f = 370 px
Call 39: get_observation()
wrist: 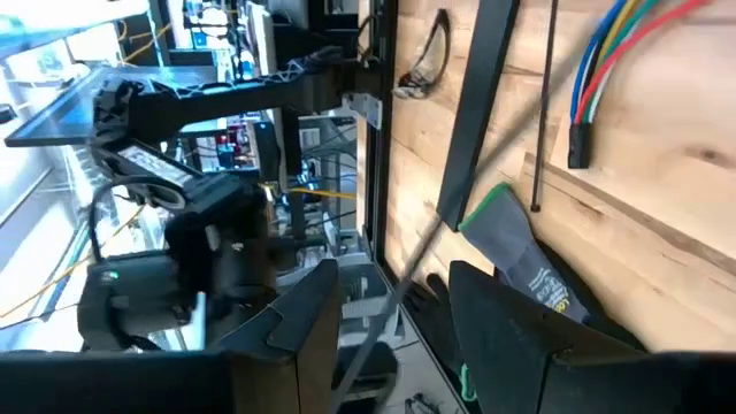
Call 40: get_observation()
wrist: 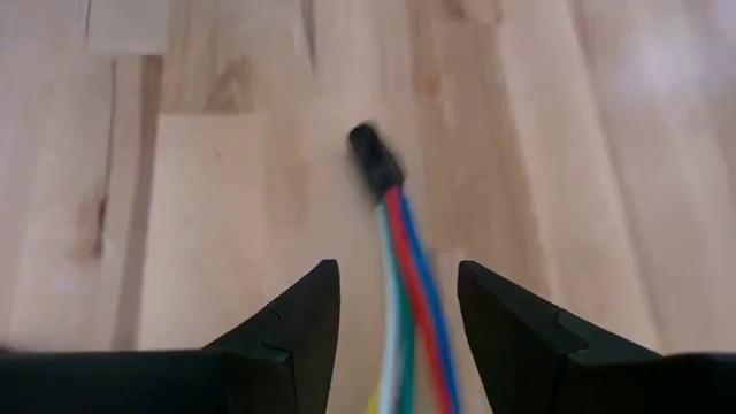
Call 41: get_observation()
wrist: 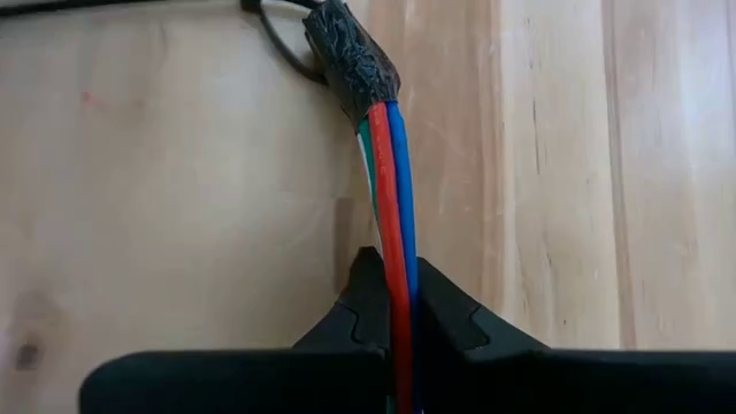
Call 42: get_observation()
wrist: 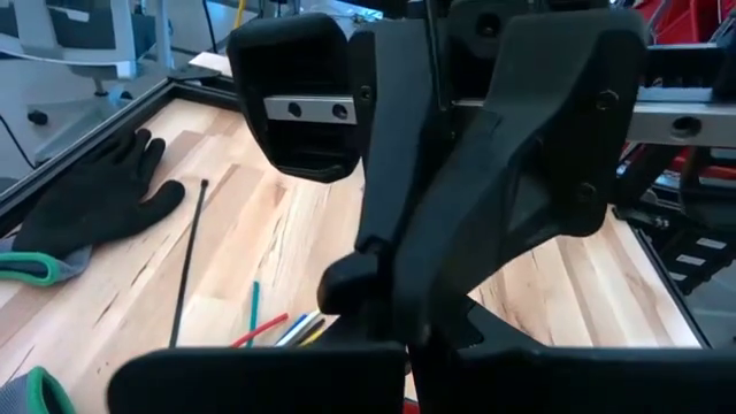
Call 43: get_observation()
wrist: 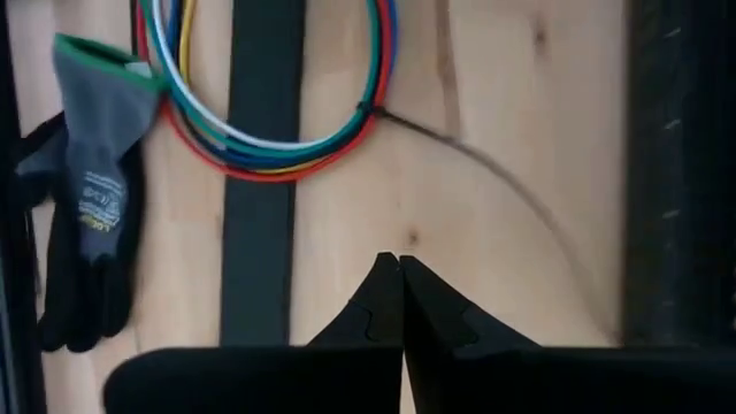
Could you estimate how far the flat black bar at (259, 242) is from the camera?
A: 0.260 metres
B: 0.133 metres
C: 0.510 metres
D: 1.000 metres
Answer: A
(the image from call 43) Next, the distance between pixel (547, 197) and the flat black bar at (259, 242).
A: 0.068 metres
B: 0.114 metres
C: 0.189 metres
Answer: C
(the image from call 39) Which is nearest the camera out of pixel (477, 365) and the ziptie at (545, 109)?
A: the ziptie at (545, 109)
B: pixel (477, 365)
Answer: B
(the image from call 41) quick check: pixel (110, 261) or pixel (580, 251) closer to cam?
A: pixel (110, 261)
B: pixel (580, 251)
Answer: A
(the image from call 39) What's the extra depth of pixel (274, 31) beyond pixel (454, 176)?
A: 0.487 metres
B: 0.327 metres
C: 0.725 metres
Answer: A
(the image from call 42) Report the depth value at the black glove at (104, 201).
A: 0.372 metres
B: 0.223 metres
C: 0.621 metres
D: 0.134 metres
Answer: A
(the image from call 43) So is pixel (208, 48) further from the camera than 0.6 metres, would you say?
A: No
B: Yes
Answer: A
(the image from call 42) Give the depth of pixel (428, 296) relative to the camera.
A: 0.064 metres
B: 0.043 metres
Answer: A
